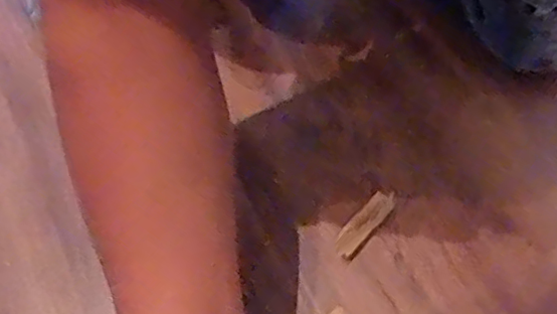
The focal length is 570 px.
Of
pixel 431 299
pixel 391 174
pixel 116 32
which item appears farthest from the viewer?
pixel 391 174

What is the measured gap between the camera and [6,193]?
489mm

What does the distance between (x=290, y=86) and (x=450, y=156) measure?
6.00 inches

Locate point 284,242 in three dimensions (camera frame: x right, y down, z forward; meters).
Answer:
(0.004, 0.066, 0.444)

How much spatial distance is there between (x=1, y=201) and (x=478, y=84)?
421 mm

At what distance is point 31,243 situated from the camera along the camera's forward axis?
1.543 ft

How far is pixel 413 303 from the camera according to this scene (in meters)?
0.420

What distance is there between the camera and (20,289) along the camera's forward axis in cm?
45.0

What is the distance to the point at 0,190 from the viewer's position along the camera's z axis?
0.490 metres

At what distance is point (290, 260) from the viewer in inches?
17.19

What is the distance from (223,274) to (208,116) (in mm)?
91

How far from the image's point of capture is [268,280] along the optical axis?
1.404 ft

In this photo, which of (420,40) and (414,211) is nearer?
(414,211)

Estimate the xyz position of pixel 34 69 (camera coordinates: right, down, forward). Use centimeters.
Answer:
(-22.4, -8.0, 52.5)

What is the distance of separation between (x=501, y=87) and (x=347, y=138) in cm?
14.2

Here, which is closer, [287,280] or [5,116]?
[287,280]

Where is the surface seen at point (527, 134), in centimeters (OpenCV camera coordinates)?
(20.9, -1.9, 48.0)

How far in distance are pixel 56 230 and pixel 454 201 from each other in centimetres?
32.8

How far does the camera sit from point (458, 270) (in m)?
0.433

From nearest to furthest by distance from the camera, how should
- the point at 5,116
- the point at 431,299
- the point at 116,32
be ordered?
the point at 116,32, the point at 431,299, the point at 5,116

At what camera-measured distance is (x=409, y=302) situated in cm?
42.0

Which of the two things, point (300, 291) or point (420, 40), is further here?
point (420, 40)

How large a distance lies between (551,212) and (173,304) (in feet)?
1.015
